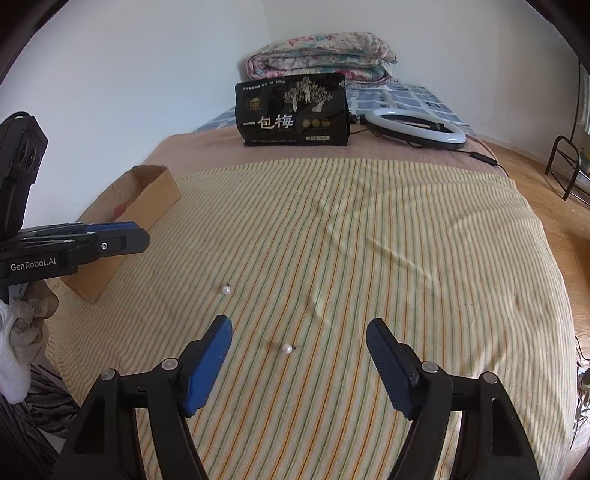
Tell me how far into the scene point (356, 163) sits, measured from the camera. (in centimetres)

About 35.9 cm

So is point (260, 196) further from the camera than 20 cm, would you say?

Yes

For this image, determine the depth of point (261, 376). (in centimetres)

About 16.3 cm

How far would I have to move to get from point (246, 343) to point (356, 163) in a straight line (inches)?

About 12.4 in

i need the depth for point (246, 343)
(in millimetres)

About 185 mm

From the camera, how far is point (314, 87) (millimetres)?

About 375 mm

